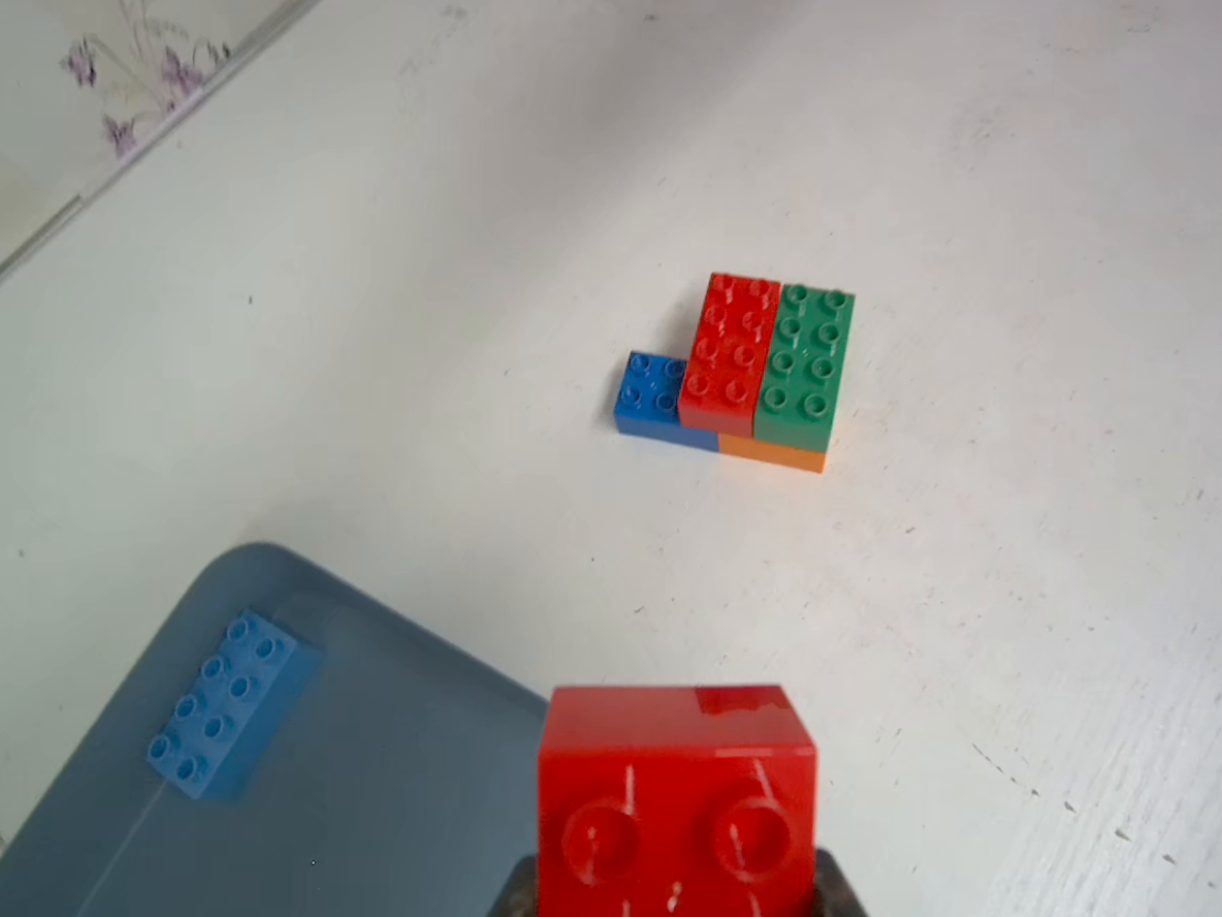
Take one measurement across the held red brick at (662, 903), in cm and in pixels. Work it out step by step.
Real size ≈ 3.2 cm
Edge pixels: (537, 903), (813, 903)
Apparent size = 813 - 537 = 276 px
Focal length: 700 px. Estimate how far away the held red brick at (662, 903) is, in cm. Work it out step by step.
Distance = focal length × real size / apparent size = 700 × 3.2 / 276 = 8.1 cm
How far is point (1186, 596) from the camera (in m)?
0.278
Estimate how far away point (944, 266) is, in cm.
34.5
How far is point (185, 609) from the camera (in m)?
0.278
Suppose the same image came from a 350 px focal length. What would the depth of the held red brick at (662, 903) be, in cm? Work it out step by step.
Distance = focal length × real size / apparent size = 350 × 3.2 / 276 = 4.1 cm
